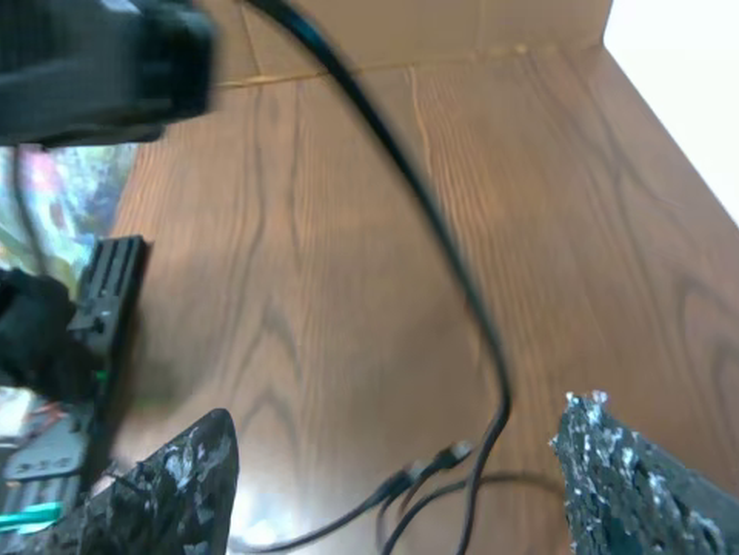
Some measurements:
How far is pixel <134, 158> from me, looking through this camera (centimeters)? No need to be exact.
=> The camera is separated from pixel <134, 158> by 79 cm.
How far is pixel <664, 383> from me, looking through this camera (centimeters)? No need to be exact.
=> The camera is separated from pixel <664, 383> by 48 cm.
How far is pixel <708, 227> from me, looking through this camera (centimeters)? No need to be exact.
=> The camera is separated from pixel <708, 227> by 59 cm.
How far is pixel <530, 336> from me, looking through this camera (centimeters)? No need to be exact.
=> The camera is separated from pixel <530, 336> by 53 cm.
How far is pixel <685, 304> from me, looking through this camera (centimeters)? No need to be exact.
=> The camera is separated from pixel <685, 304> by 53 cm.
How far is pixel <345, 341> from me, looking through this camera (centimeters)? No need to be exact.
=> The camera is separated from pixel <345, 341> by 55 cm.
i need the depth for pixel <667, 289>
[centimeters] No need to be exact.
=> The estimated depth of pixel <667, 289> from the camera is 54 cm.
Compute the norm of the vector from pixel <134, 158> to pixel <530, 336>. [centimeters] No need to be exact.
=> The straight-line distance between pixel <134, 158> and pixel <530, 336> is 65 cm.
